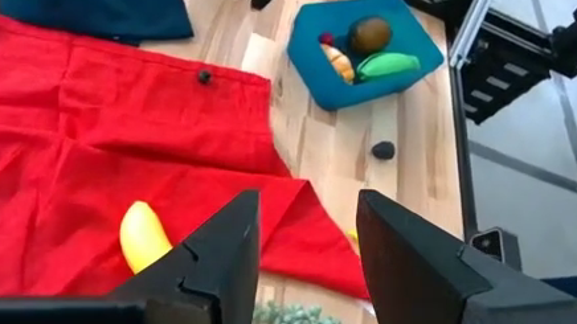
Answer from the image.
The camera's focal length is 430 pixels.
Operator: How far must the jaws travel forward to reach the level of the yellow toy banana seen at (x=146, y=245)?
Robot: About 207mm.
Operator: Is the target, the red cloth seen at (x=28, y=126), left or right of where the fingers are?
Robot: I'd say left.
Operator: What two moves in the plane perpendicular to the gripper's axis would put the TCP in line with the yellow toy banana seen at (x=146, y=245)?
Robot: 119mm to the left and 150mm down, roughly.
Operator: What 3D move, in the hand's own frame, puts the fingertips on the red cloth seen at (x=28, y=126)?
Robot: The gripper should go 240mm to the left, 70mm down and 276mm forward.
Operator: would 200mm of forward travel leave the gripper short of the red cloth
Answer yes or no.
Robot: yes
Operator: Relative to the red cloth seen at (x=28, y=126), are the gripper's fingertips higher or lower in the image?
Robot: In the image, the gripper's fingertips appear lower than the red cloth seen at (x=28, y=126).
